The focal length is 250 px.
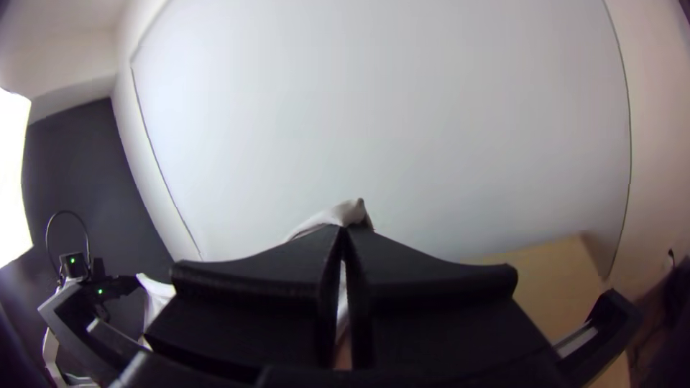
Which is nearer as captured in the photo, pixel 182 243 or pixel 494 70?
pixel 494 70

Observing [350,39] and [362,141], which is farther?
[362,141]

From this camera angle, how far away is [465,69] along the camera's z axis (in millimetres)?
450

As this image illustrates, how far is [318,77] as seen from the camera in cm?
57.4

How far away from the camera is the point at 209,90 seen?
0.715 meters

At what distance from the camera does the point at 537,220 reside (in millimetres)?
487

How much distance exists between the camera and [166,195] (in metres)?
1.063

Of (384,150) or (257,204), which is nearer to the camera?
(384,150)

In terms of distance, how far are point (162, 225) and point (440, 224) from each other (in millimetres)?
1570

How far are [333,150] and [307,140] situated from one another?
0.076 meters

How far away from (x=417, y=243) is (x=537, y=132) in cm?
42.2

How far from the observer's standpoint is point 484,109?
1.521ft

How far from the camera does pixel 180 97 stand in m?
0.784

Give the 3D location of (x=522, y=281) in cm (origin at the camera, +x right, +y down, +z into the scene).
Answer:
(40.1, 26.5, 40.1)

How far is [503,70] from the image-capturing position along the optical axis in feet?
1.370

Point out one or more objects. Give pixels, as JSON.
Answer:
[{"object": "t-shirt", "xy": [345, 214]}]

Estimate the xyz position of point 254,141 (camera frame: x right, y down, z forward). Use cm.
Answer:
(-27.0, -6.6, 70.9)

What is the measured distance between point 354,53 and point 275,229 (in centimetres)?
60.9
